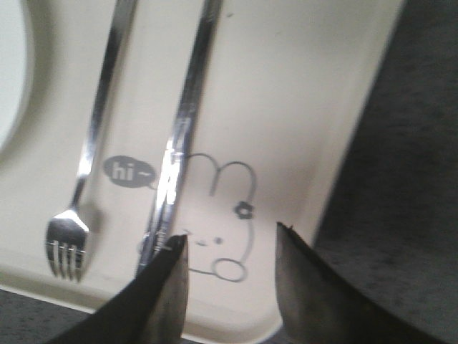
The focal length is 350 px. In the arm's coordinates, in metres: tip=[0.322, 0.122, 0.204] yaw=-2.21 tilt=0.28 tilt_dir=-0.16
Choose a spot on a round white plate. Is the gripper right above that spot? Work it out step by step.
Round white plate: pixel (16, 46)
Where the gripper would land: (254, 201)
Error right in the picture: about -0.123 m
Error up in the picture: about 0.090 m
Picture right, in the arm's axes = (cos(yaw), sin(yaw)) = (cos(-2.21), sin(-2.21)) = (-0.597, -0.803)
Picture up, in the arm's axes = (-sin(yaw), cos(yaw)) = (0.803, -0.597)
Move = error right * picture right + error up * picture up = -0.123 * (-0.597, -0.803) + 0.090 * (0.803, -0.597) = (0.146, 0.045) m
Target = tip + move = (0.322, 0.122) + (0.146, 0.045) = (0.468, 0.167) m
Distance to move = sqrt(0.146^2 + 0.045^2) = 0.153 m
Lined up (within 0.02 m)? 0.153 >= 0.02, so no
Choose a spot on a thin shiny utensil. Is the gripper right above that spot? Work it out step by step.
Thin shiny utensil: pixel (179, 143)
Where the gripper would land: (254, 201)
Error right in the picture: about -0.042 m
Error up in the picture: about 0.035 m
Picture right, in the arm's axes = (cos(yaw), sin(yaw)) = (cos(-2.21), sin(-2.21)) = (-0.597, -0.803)
Picture up, in the arm's axes = (-sin(yaw), cos(yaw)) = (0.803, -0.597)
Move = error right * picture right + error up * picture up = -0.042 * (-0.597, -0.803) + 0.035 * (0.803, -0.597) = (0.053, 0.013) m
Target = tip + move = (0.322, 0.122) + (0.053, 0.013) = (0.375, 0.135) m
Distance to move = sqrt(0.053^2 + 0.013^2) = 0.055 m
Lined up (within 0.02 m)? 0.055 >= 0.02, so no
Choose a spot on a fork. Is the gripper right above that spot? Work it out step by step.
Fork: pixel (67, 233)
Where the gripper would land: (254, 201)
Error right in the picture: about -0.105 m
Error up in the picture: about -0.013 m
Picture right, in the arm's axes = (cos(yaw), sin(yaw)) = (cos(-2.21), sin(-2.21)) = (-0.597, -0.803)
Picture up, in the arm's axes = (-sin(yaw), cos(yaw)) = (0.803, -0.597)
Move = error right * picture right + error up * picture up = -0.105 * (-0.597, -0.803) + (-0.013) * (0.803, -0.597) = (0.052, 0.092) m
Target = tip + move = (0.322, 0.122) + (0.052, 0.092) = (0.374, 0.214) m
Distance to move = sqrt(0.052^2 + 0.092^2) = 0.106 m
Lined up (within 0.02 m)? 0.106 >= 0.02, so no
